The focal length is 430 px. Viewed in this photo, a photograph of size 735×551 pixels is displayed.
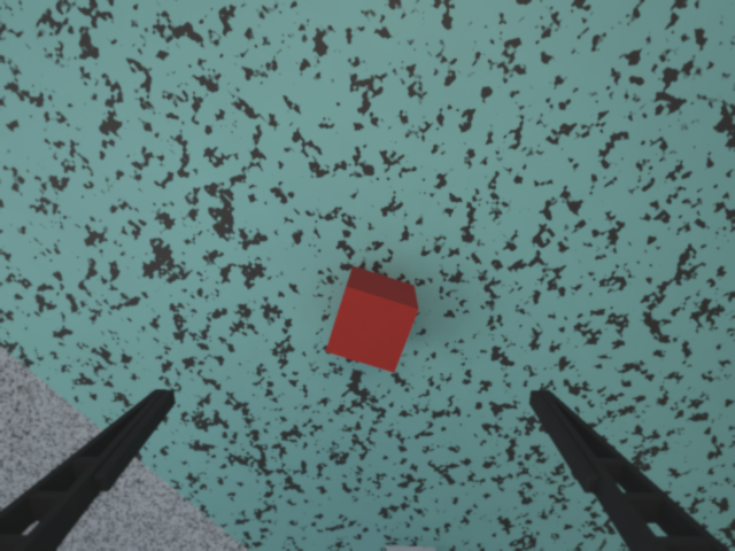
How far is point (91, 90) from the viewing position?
0.190 meters

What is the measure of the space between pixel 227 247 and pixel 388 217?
0.079m

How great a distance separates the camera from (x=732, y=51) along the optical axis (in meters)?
0.173

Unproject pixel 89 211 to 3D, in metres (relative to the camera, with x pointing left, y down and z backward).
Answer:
(0.134, -0.031, -0.206)

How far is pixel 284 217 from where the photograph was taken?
7.97 inches

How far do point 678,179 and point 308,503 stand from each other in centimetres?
25.4

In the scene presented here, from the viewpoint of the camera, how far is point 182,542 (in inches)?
49.05

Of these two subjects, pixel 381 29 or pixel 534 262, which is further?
pixel 534 262

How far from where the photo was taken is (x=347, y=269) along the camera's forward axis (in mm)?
208

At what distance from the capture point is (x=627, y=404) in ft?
0.730

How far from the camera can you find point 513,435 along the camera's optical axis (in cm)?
23.1

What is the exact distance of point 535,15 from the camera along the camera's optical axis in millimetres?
173

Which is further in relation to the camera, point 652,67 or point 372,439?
point 372,439

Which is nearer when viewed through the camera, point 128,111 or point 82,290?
point 128,111

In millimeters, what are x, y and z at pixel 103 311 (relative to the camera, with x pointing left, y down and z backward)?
(136, 19, -222)

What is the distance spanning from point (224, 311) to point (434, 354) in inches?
4.31

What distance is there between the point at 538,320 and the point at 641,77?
114 millimetres
